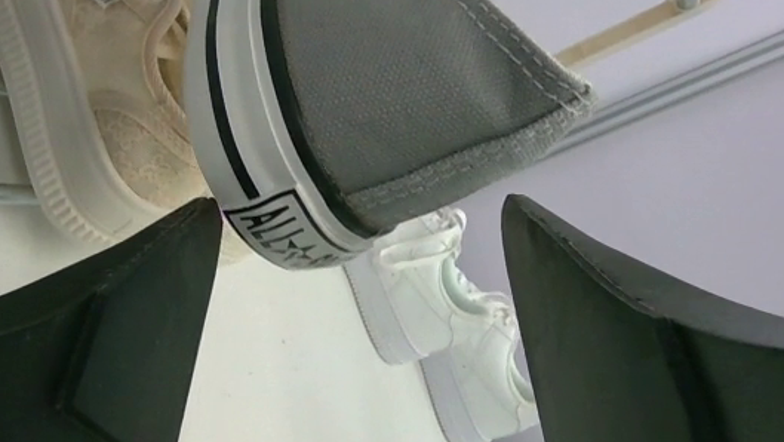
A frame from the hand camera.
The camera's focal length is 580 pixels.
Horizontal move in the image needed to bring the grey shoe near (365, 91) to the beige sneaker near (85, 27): left.
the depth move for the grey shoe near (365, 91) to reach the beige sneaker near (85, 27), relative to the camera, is farther
